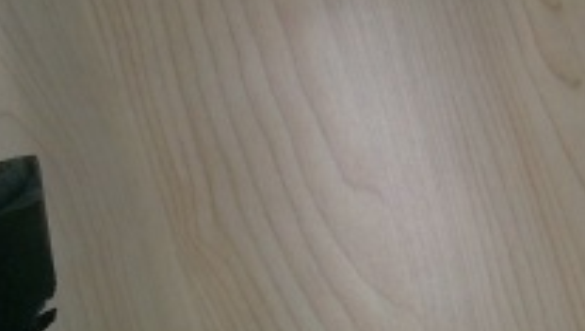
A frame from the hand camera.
### Where along the depth axis is the point at (x=546, y=80), counting from the camera? Answer in a sentence.
The depth is 10.0 in.

### Estimate the camera's range to the point at (x=134, y=196). Answer in a sentence.
It's 9.4 in away.

### What depth does the camera see the point at (x=267, y=202) at? Answer in a sentence.
I'd say 9.7 in.

### How far does the camera sit from the point at (x=388, y=120)? Tell me briefly.
Depth: 9.8 in.

### Quick one: depth of the point at (x=182, y=241)? Answer in a sentence.
I'd say 9.6 in.

### Next, the distance between the point at (x=134, y=196) and the point at (x=182, y=241). Answer in a sentence.
That's roughly 1.0 in.

### Compute the depth of the point at (x=298, y=125) in camera coordinates. Tell me briefly.
Roughly 9.6 in.

### What is the Euclidean distance between the point at (x=546, y=80) and the point at (x=204, y=97)? Tell me briefly.
5.6 in or so.

